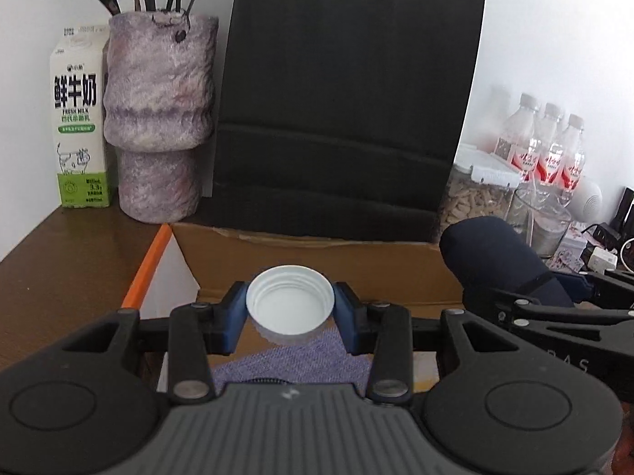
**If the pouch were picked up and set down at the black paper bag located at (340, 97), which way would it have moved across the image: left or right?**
left

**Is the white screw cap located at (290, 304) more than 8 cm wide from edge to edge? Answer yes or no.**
No.

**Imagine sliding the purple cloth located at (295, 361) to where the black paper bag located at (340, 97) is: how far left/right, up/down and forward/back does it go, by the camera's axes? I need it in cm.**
right by 4.7, then up by 22.0, then forward by 10.5

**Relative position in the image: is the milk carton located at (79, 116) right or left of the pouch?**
left

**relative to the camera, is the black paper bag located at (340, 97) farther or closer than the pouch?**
farther

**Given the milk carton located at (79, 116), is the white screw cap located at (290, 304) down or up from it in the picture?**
down

